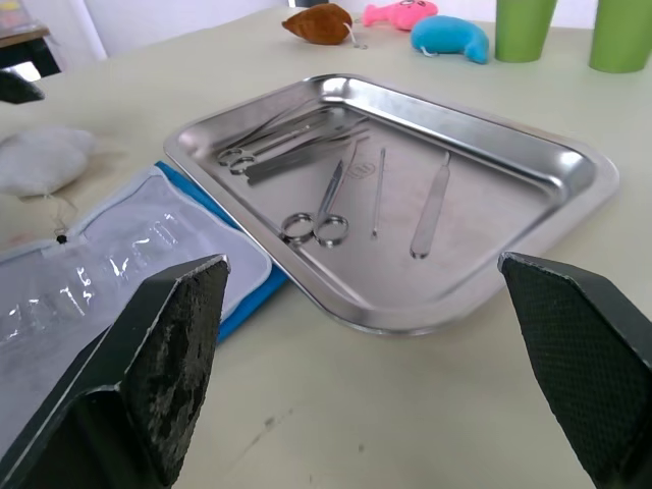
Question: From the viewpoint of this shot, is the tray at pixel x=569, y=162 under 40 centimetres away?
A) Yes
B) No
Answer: A

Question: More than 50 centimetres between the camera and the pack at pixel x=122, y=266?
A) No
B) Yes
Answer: A

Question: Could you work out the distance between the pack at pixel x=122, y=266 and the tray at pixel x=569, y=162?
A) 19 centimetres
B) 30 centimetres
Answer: B

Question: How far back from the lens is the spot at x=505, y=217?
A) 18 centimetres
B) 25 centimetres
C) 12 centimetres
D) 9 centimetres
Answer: B

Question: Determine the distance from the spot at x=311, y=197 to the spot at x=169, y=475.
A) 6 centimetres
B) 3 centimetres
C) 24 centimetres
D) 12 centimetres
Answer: C

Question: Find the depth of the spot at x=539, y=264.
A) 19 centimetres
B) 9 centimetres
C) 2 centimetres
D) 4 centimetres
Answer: B

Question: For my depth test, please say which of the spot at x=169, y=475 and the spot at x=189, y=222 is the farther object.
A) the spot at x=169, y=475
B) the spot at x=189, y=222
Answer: B

